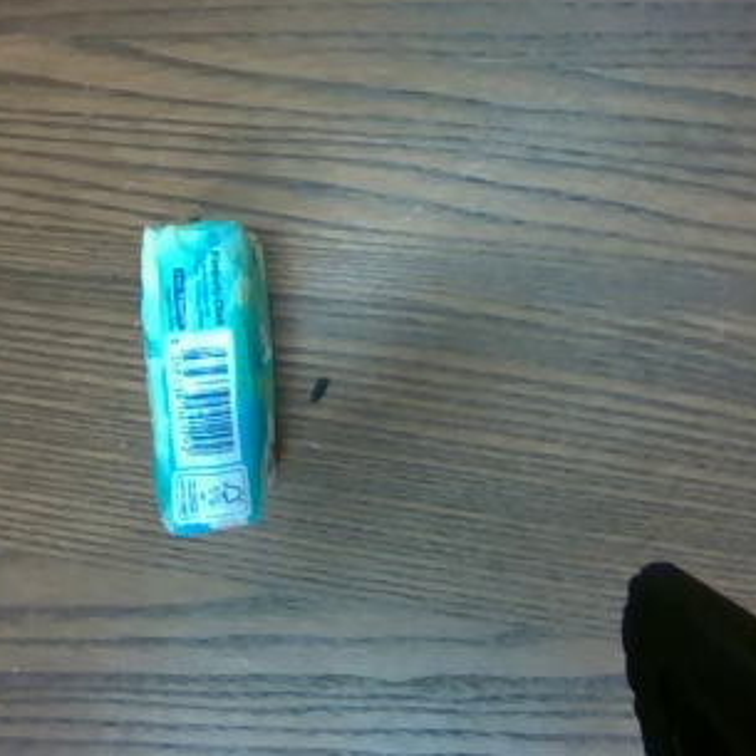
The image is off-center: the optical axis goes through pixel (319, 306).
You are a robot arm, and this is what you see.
### Where would the mint-green packet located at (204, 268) be in the camera's coordinate system (x right, y down, z forward)? Give x, y, z in centimeters.
-2.8, -0.9, 19.2

### Relative to the camera, where is the white label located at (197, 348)? Axes are x right, y down, z forward; units are centimeters.
-2.9, 1.0, 19.1

